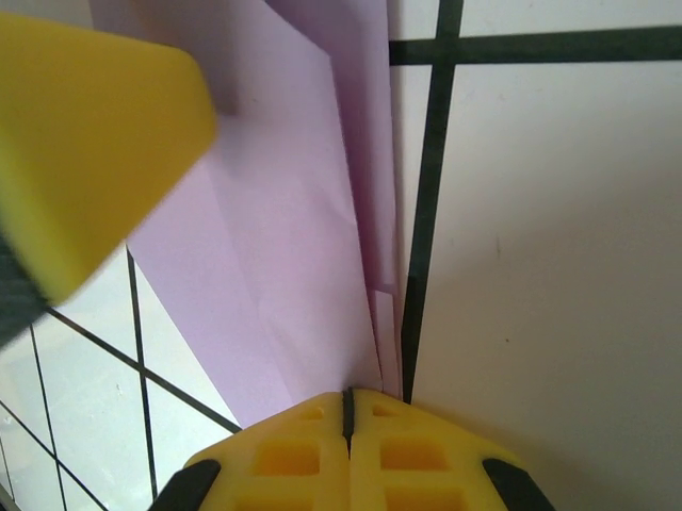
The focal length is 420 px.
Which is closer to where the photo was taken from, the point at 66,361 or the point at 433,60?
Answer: The point at 433,60.
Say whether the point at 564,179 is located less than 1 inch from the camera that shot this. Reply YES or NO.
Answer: NO.
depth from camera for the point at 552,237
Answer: Roughly 2.5 inches.
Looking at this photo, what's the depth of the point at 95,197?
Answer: Roughly 2.2 inches.
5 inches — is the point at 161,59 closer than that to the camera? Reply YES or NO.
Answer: YES.
